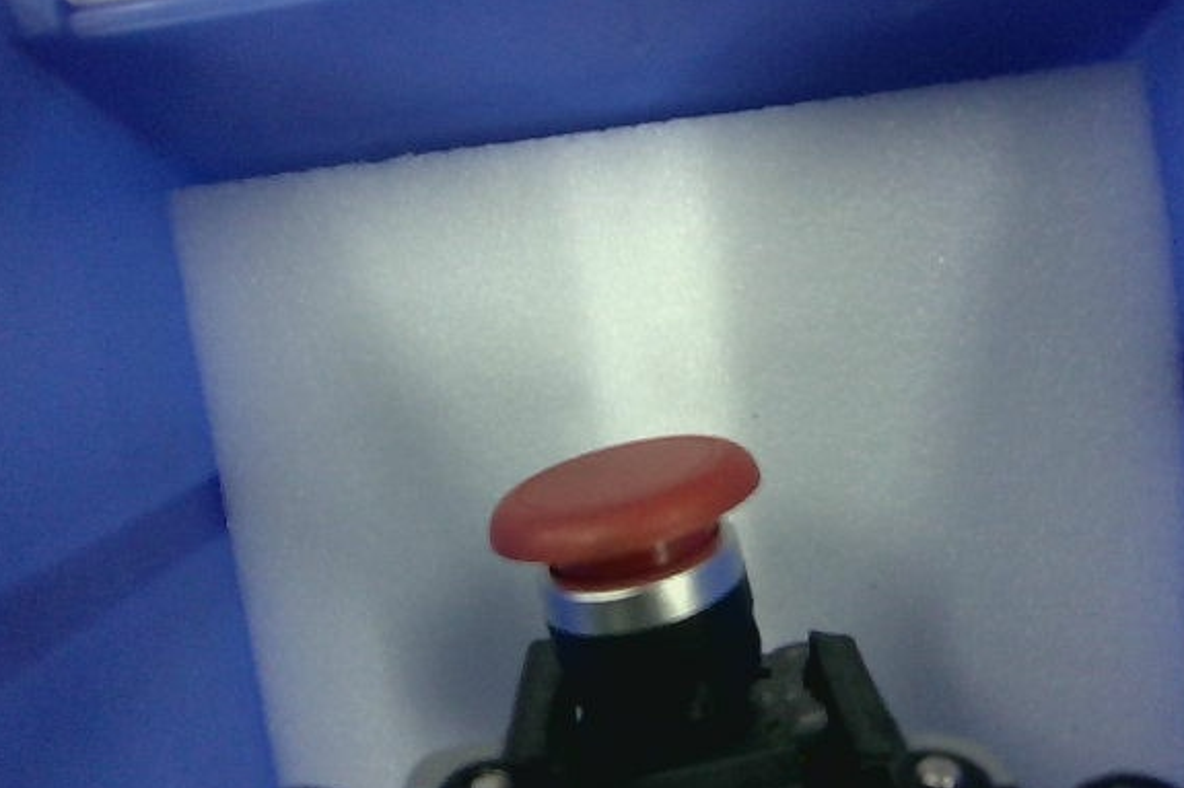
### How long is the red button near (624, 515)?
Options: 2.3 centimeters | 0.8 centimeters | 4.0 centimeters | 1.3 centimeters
4.0 centimeters

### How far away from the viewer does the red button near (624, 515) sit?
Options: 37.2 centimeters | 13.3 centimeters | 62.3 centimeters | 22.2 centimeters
13.3 centimeters

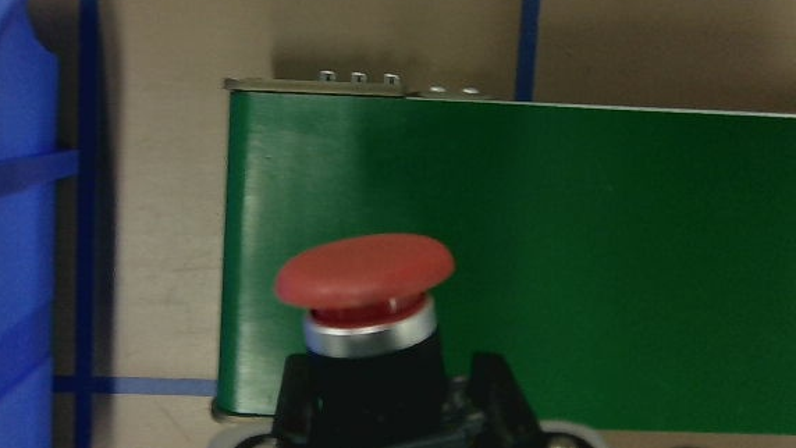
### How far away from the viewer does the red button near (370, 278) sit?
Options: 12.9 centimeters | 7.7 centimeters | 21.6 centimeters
12.9 centimeters

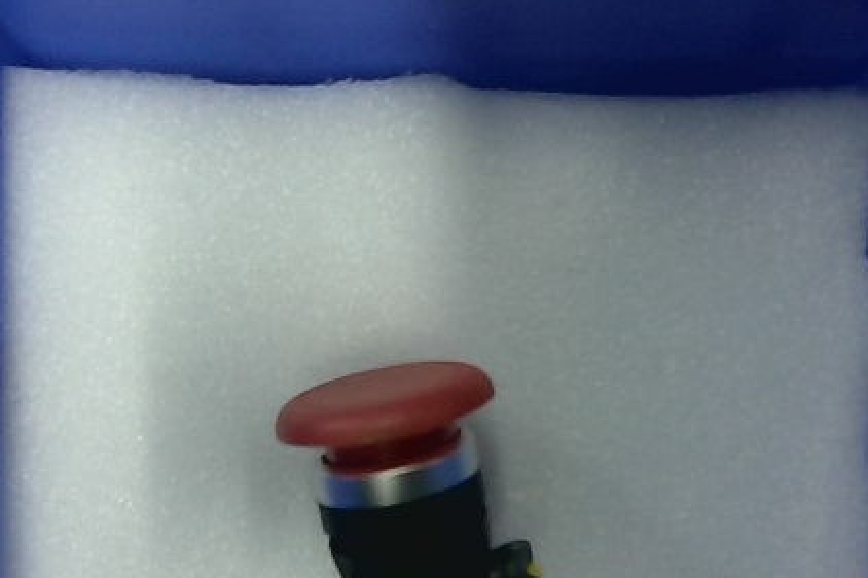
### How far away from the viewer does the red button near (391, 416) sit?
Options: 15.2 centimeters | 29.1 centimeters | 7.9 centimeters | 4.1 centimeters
15.2 centimeters

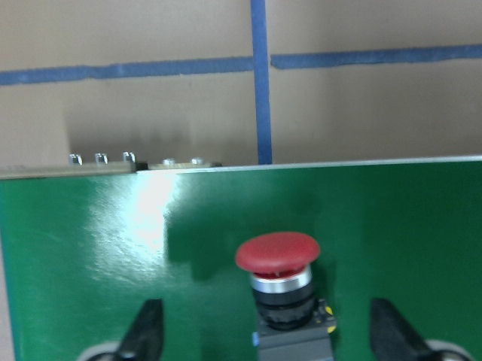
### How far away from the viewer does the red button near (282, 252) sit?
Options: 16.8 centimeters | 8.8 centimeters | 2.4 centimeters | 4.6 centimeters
16.8 centimeters

